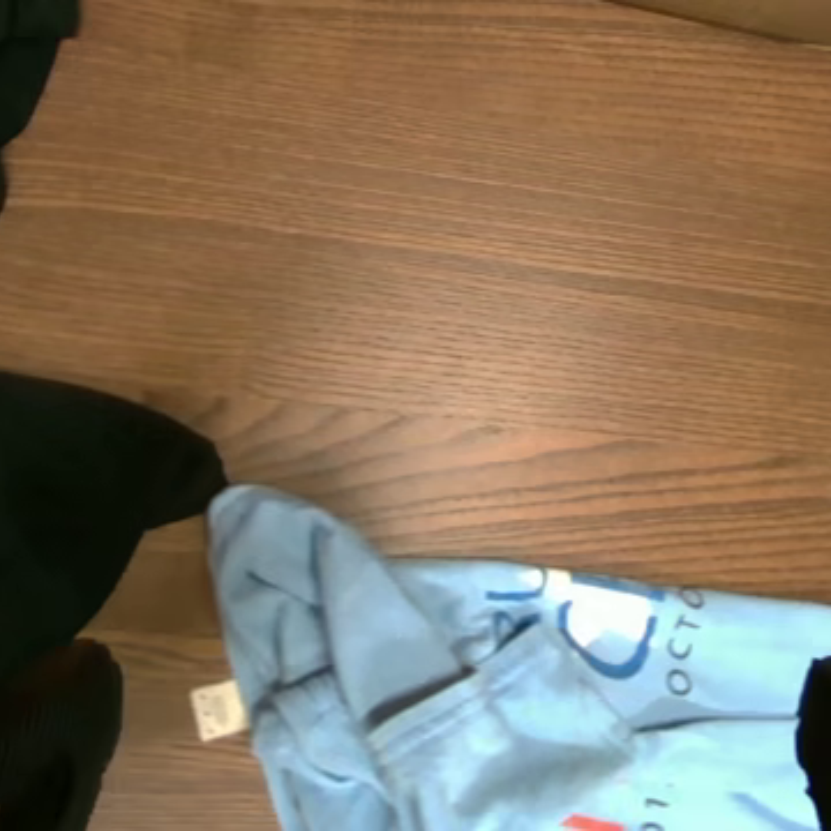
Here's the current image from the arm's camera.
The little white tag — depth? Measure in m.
0.380 m
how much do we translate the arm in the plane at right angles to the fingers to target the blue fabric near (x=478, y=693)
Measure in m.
0.007 m right, then 0.200 m down
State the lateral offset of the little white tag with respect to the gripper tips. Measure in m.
0.128 m left
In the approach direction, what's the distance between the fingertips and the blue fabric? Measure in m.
0.189 m
